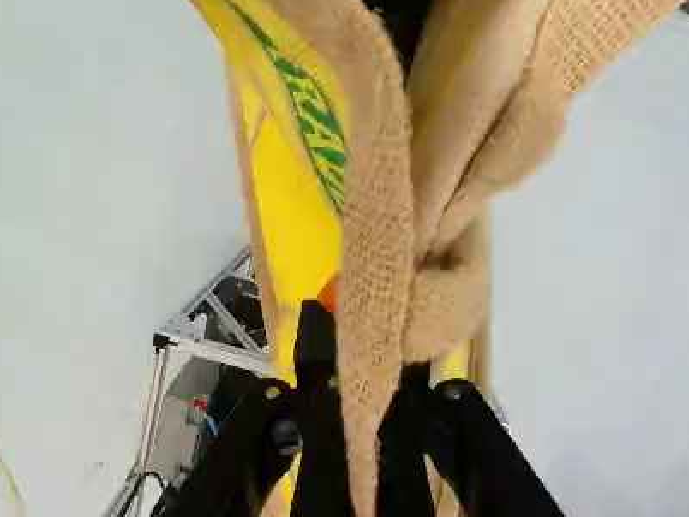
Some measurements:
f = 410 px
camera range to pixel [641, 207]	104.4cm.
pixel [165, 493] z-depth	73.7cm.
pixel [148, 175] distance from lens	111.6cm.
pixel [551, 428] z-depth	128.4cm.
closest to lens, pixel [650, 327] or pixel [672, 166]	Pixel [672, 166].
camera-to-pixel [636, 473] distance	131.6cm.
